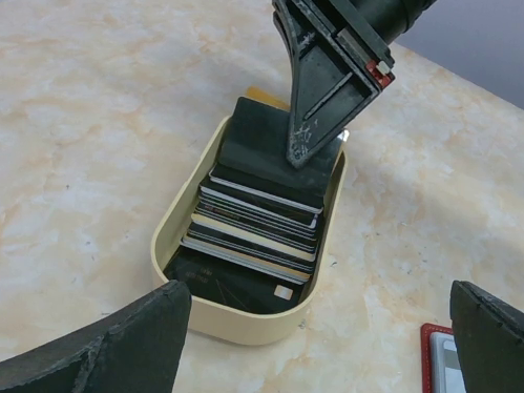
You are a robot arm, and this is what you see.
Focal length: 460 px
Prompt: Which way is the tan tray located at (x=246, y=328) from the gripper, left or right? Reply in plain English.
Response: Pretty sure it's left.

Prompt: What is the depth gap between the gripper fingertips and the tan tray located at (x=246, y=328), along the approach direction only? Report lengths in millimeters. Reply in plain English.
Response: Approx. 42 mm.

